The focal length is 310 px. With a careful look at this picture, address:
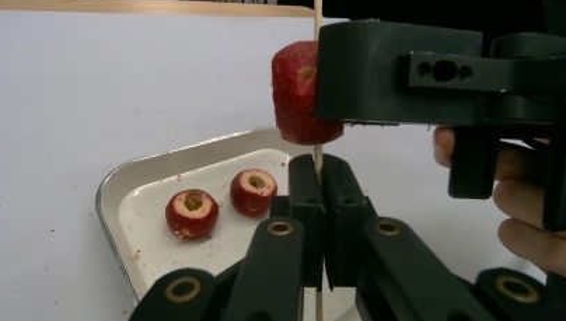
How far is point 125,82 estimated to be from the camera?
0.868 ft

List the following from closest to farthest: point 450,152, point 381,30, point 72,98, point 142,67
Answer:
1. point 381,30
2. point 450,152
3. point 72,98
4. point 142,67

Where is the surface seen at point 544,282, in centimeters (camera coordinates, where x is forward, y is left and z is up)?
(23.1, -20.2, -9.4)

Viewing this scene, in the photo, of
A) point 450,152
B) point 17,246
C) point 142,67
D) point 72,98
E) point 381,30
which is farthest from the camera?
point 142,67

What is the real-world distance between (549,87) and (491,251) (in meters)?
0.23

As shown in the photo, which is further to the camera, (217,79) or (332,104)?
(217,79)

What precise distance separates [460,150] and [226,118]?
0.19 meters

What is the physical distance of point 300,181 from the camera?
8.7 cm

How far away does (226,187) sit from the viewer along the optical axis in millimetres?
211

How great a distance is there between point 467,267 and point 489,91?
0.647 ft

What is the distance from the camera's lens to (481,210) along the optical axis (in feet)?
0.90

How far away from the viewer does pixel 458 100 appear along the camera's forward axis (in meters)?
0.08

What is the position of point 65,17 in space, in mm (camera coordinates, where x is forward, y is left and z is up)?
(310, 222, 146)

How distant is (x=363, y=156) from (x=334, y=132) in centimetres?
21.3

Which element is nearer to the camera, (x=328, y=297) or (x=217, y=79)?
(x=328, y=297)

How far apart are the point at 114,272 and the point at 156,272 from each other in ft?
0.07

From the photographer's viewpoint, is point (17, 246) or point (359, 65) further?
point (17, 246)

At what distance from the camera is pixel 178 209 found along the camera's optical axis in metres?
0.17

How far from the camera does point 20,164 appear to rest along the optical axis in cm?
18.4

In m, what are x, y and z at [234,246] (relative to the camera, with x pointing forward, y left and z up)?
(0.181, 0.029, -0.051)

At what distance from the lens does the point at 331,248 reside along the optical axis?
78mm

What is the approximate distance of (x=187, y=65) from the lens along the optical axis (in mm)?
309

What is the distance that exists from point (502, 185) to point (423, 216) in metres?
0.13
